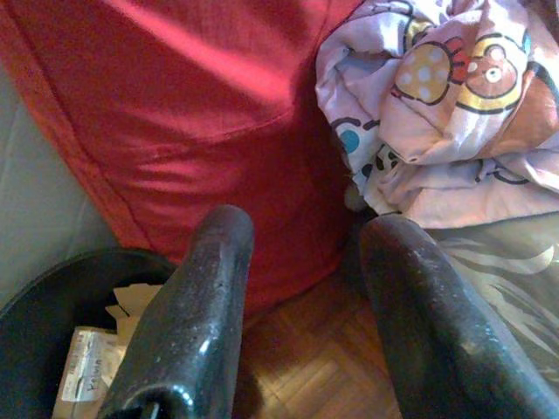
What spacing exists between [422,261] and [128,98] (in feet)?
0.900

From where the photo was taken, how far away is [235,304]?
6.7 cm

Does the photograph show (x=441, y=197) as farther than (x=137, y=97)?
Yes

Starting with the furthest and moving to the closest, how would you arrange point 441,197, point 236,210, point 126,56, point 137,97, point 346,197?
point 346,197, point 441,197, point 137,97, point 126,56, point 236,210

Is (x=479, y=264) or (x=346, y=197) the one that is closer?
(x=479, y=264)

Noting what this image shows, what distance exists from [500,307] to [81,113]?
18.91 inches

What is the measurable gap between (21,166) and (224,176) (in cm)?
24.5

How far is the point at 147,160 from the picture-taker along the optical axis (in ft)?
1.138

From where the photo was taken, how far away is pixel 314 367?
2.184 ft

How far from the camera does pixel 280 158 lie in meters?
0.460

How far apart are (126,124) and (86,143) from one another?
4.4 cm

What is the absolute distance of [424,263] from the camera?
0.073 metres

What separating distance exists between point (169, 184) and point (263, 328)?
0.436 meters

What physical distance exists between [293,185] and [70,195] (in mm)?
312

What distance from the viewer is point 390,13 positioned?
38.8 cm

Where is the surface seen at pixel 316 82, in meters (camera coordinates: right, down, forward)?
(0.049, -0.159, 0.435)

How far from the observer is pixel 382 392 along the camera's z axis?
0.632 meters

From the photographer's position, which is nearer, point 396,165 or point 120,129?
point 120,129

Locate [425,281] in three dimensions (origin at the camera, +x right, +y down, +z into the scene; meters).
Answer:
(0.029, 0.014, 0.068)

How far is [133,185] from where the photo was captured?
1.212 ft

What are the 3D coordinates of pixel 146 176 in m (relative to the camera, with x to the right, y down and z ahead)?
(-0.136, -0.034, 0.364)

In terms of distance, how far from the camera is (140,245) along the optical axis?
1.538 feet

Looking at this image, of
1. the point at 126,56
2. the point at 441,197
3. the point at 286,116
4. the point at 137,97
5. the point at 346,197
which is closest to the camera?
the point at 126,56
